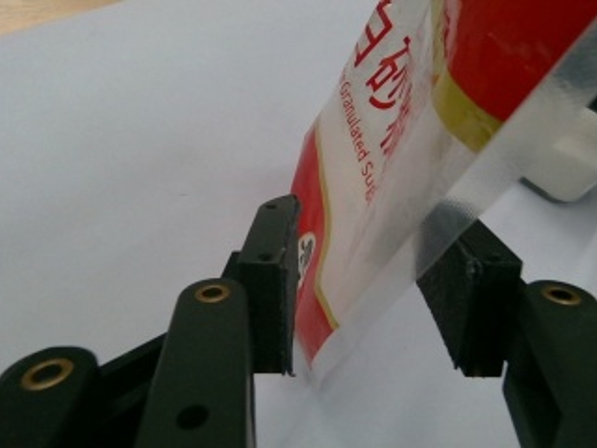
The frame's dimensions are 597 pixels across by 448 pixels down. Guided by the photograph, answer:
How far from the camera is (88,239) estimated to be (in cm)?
19.2

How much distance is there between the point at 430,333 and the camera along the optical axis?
7.70 inches

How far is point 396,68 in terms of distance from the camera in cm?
12.9

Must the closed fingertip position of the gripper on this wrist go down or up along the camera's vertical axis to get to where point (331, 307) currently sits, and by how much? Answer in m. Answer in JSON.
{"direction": "down", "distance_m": 0.024}

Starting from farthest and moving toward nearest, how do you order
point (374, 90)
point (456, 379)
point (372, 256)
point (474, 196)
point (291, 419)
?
point (456, 379) → point (291, 419) → point (374, 90) → point (372, 256) → point (474, 196)

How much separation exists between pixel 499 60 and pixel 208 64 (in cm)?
24.6

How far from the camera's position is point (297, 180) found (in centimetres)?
18.1

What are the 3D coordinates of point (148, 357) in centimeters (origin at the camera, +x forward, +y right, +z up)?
(7.2, -2.6, -2.3)

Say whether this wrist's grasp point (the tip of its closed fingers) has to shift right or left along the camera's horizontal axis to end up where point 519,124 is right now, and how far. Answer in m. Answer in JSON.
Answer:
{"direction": "right", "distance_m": 0.019}

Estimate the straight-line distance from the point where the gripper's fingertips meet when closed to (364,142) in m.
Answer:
0.038

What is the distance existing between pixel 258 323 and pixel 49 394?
1.44 inches

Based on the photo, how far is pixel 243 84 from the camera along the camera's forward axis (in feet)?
0.889

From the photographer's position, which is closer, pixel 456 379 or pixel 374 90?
pixel 374 90

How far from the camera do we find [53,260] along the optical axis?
0.184 metres

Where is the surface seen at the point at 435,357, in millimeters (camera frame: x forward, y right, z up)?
(189, 65, -63)

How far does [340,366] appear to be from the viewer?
0.584 feet

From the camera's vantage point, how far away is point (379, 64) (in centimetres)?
13.6

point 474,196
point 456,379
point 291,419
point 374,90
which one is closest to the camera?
point 474,196

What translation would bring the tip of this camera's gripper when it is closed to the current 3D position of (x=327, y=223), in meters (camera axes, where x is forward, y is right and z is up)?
(0.037, -0.005, 0.002)

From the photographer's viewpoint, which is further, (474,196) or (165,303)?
(165,303)

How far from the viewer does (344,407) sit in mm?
169

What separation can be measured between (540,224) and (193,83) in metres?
0.240

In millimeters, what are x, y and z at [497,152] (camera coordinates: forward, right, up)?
(66, 33, 12)

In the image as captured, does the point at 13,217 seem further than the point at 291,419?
Yes

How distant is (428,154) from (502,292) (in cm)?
3.1

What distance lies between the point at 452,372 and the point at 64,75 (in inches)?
10.65

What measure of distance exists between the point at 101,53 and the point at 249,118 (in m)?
0.104
